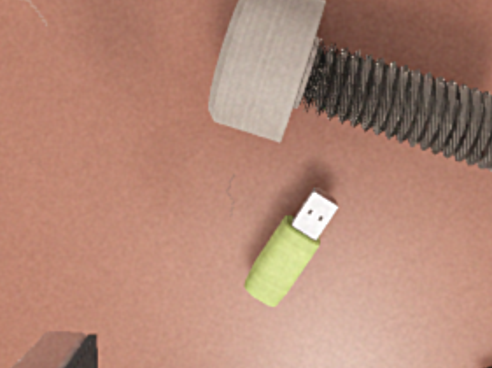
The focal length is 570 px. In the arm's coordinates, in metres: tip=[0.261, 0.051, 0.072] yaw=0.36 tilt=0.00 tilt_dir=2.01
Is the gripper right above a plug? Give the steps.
Plug: at (289, 249)
Spot straight below the gripper: (300, 253)
Offset right in the image: about -0.003 m
Offset up in the image: about 0.001 m
Image right, in the arm's axes = (cos(yaw), sin(yaw)) = (cos(0.36), sin(0.36)) = (0.936, 0.352)
Image up, in the arm's axes = (-sin(yaw), cos(yaw)) = (-0.352, 0.936)
Move = offset right * image right + offset up * image up = -0.003 * (0.936, 0.352) + 0.001 * (-0.352, 0.936) = (-0.003, 0.000) m
Target = tip + move = (0.261, 0.051) + (-0.003, 0.000) = (0.258, 0.051) m
Distance to move = sqrt((-0.003)^2 + 0.000^2) = 0.003 m
Lined up (within 0.02 m)? 0.003 < 0.02, so yes
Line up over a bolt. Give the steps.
Bolt: at (351, 86)
Spot straight below the gripper: (300, 253)
Offset right in the image: about 0.011 m
Offset up in the image: about 0.049 m
Image right, in the arm's axes = (cos(yaw), sin(yaw)) = (cos(0.36), sin(0.36)) = (0.936, 0.352)
Image up, in the arm's axes = (-sin(yaw), cos(yaw)) = (-0.352, 0.936)
Move = offset right * image right + offset up * image up = 0.011 * (0.936, 0.352) + 0.049 * (-0.352, 0.936) = (-0.007, 0.050) m
Target = tip + move = (0.261, 0.051) + (-0.007, 0.050) = (0.254, 0.101) m
Distance to move = sqrt((-0.007)^2 + 0.050^2) = 0.050 m
Lined up already (within 0.02 m)? 0.050 >= 0.02, so no
